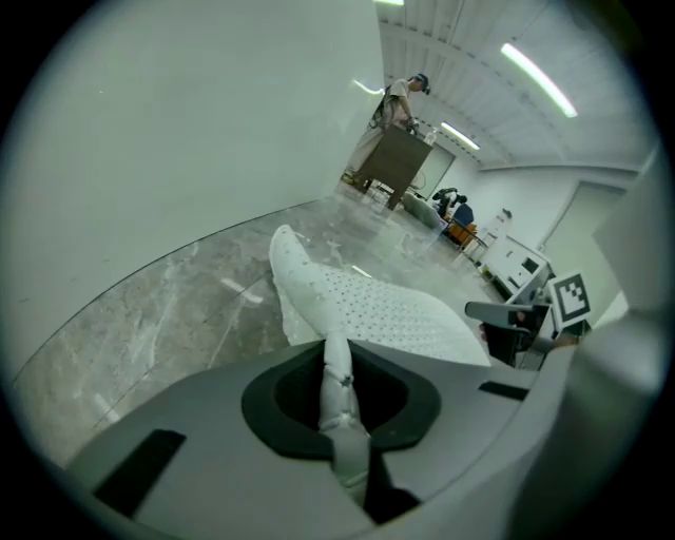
(1) Please determine whether point (354,287) is closer to the camera than point (203,246).
Solution: No.
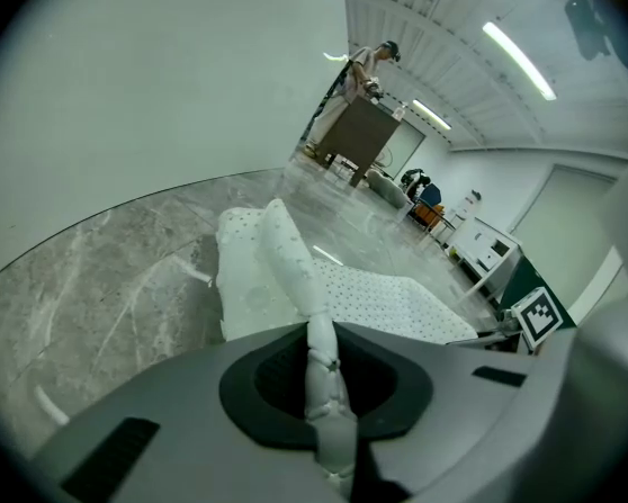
(2) Please determine whether point (312,133) is closer to the camera than point (198,190).
Solution: No.
